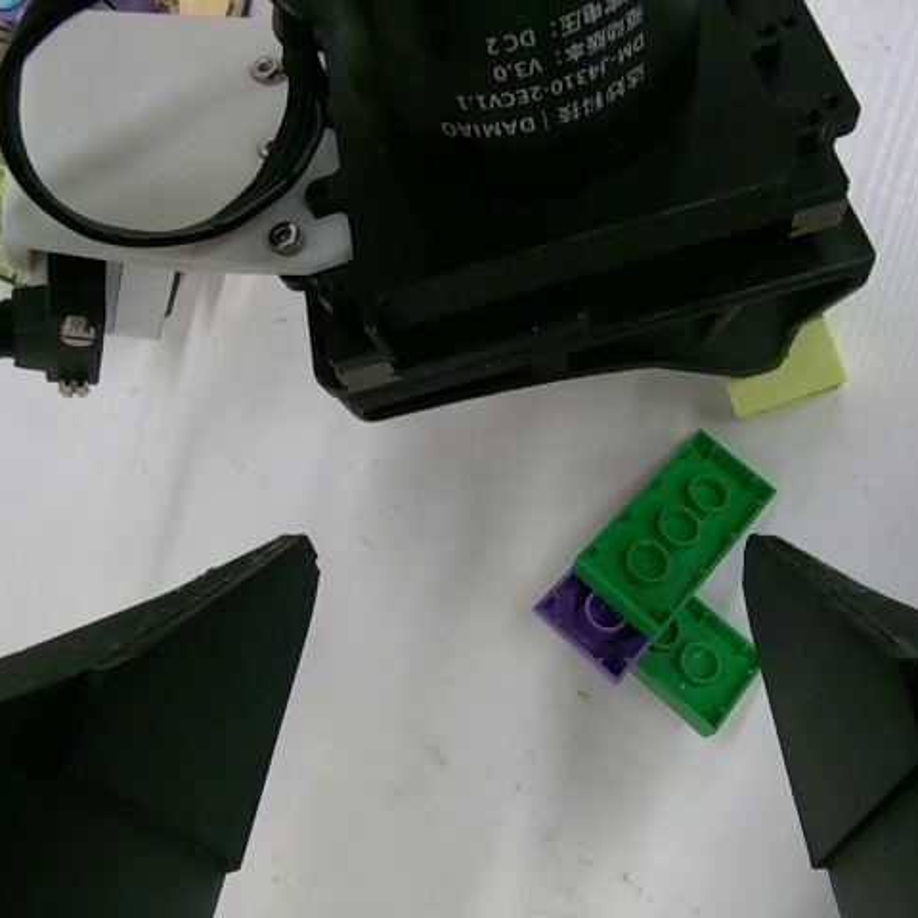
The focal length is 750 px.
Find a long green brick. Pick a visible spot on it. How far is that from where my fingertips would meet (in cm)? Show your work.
Where the fingertips would meet: at (523, 551), depth ~ 14.9 cm
Long green brick: at (658, 549), depth ~ 21.8 cm
Ahead = object depth - fingertip depth = 21.8 - 14.9 = 6.9 cm
Right of the fingertips ~ 3.7 cm
Down from the fingertips ~ 0.7 cm
Straight-line distance = sqrt(ahead**2 + right**2 + down**2) = sqrt(6.9**2 + 3.7**2 + 0.7**2) = 7.9 cm
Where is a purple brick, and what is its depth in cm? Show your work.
Location: (574, 611)
Opposite edges: (551, 589), (634, 665)
Apparent span = sqrt((634 - 551)**2 + (665 - 589)**2) = 113 px
Physical span ~ 3.2 cm
Distance from the camera = focal length * physical span / apparent span = 750 * 3.2 / 113 = 21.2 cm
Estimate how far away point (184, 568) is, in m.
0.31
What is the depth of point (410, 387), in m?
0.13
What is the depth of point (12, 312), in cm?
13.7
